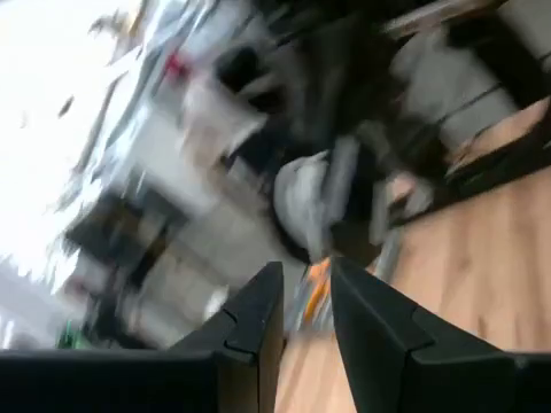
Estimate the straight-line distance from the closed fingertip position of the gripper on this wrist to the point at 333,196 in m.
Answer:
0.082

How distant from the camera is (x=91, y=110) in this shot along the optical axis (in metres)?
3.836

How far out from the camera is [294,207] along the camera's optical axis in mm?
188

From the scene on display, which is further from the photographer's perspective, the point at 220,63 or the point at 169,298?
the point at 169,298

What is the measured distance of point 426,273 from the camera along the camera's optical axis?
1.933 ft

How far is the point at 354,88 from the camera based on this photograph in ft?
0.710

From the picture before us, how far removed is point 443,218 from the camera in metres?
0.647

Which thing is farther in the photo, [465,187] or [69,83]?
[69,83]

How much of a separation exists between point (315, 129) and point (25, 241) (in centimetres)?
417.6

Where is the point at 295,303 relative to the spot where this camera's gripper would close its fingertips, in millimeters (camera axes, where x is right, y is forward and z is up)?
(34, 719, -197)

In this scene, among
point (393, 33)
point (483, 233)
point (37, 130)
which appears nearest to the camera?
point (393, 33)

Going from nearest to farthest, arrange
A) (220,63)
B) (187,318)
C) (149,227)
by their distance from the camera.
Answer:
(220,63)
(149,227)
(187,318)

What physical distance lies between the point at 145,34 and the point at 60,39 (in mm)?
817

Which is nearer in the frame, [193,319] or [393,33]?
[393,33]

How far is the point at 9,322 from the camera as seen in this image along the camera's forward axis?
129.71 inches

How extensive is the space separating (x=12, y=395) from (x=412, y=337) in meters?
0.054

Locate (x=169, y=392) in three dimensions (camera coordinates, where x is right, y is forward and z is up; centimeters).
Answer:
(-1.0, 3.4, -1.7)

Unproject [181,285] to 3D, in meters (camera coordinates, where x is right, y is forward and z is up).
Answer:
(-0.796, 3.168, -0.671)

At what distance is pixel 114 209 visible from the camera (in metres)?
2.759

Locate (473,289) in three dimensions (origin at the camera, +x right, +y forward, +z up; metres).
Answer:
(0.267, 0.495, -0.112)

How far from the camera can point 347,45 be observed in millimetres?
205

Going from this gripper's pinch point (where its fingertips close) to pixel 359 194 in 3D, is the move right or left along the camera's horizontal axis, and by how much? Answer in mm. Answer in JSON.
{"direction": "right", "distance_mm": 33}

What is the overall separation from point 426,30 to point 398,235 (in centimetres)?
55.6

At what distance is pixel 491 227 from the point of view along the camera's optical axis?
0.544 meters

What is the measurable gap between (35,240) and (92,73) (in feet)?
5.768

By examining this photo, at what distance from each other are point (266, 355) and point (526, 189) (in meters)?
0.606

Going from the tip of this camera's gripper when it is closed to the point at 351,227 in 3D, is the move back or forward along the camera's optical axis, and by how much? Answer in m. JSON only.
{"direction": "forward", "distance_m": 0.078}
